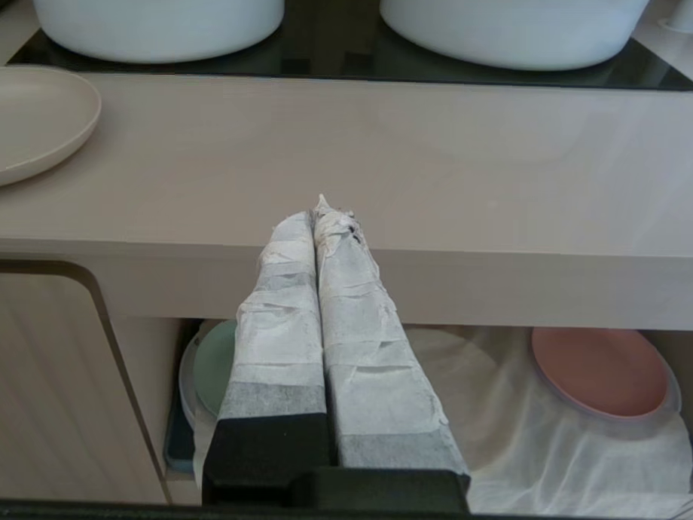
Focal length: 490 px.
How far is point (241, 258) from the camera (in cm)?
35.9
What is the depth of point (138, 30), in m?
0.521
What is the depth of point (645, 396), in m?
0.720
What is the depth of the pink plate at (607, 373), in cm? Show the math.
Physical size ≈ 19.0 cm
Opposite edges: (541, 372), (666, 375)
Size in the image = √((666 − 541)² + (375 − 372)²) = 125 px
Distance from the camera = focal length × physical size ÷ size in the image = 490 × 19.0 ÷ 125 = 74.5 cm
